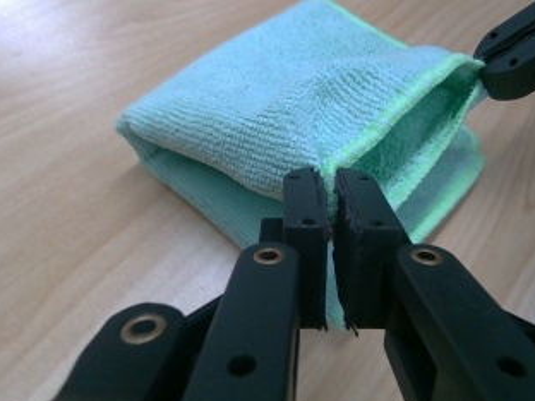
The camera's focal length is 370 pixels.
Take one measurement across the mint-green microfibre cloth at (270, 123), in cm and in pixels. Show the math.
Physical span: about 13.9 cm
Edges: (117, 128), (463, 117)
Span in the image = sqrt((463 - 117)^2 + (128 - 117)^2) = 346 px
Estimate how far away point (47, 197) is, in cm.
15.9
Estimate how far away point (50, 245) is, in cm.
14.9
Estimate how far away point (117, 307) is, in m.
0.140
